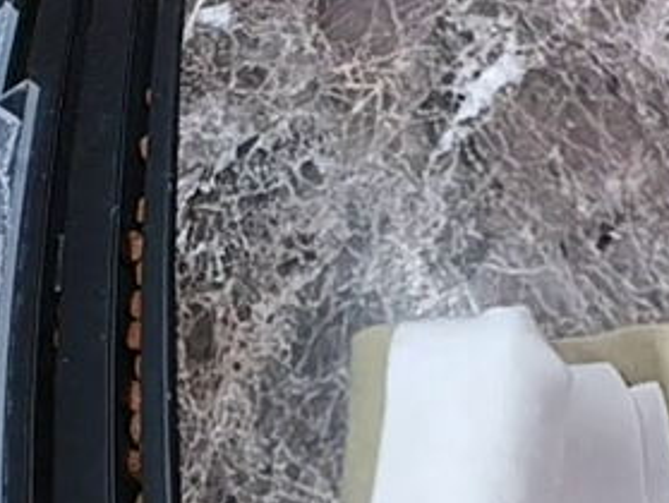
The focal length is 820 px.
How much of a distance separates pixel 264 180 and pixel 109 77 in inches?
3.22

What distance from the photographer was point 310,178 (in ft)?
0.61

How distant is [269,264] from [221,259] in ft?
0.05

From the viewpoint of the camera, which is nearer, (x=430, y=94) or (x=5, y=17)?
(x=430, y=94)

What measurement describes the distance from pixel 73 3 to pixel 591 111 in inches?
7.61

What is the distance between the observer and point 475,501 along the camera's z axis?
0.286ft

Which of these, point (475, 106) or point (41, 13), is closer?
point (475, 106)

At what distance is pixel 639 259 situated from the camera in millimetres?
139

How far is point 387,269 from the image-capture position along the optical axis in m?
0.17

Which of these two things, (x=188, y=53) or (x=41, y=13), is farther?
(x=41, y=13)

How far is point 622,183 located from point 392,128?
54 mm

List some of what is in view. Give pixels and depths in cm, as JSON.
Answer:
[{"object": "rail", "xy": [106, 386], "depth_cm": 19.0}]

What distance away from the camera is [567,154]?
0.509ft

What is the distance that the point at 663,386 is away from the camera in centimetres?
12.3

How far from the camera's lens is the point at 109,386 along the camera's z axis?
0.624ft

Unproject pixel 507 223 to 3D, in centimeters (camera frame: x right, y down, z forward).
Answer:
(3.3, -0.6, 15.6)

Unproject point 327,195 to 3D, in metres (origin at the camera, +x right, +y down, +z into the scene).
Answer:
(-0.002, -0.012, 0.180)

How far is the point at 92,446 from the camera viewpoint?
18.6 centimetres
